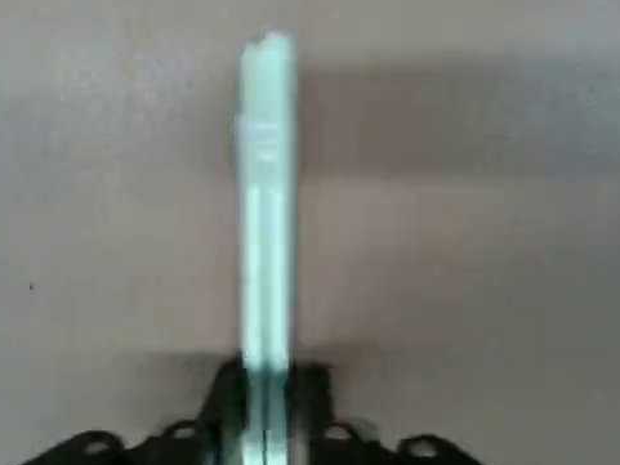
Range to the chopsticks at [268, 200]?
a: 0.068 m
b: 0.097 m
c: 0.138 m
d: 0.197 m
c
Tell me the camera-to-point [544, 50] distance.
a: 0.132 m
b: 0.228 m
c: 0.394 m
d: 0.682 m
a
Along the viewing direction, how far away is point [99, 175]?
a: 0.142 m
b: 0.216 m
a
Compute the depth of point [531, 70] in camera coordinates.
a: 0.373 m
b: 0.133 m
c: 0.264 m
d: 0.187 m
b
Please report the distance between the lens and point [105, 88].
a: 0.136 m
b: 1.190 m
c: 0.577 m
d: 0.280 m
a
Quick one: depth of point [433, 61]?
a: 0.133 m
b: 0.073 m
a
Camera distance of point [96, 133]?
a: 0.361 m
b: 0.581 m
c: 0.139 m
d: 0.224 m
c
